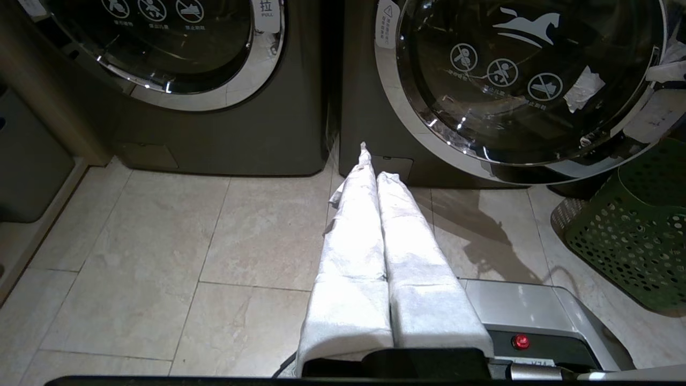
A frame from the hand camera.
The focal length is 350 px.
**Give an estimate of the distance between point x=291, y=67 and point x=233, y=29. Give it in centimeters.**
15.1 cm.

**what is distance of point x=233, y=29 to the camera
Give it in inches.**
29.4 in.

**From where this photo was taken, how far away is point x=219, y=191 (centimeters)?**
116.8 cm.

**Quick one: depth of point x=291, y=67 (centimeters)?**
83.6 cm.

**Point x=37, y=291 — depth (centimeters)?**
98.1 cm.

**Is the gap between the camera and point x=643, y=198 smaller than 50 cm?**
No.

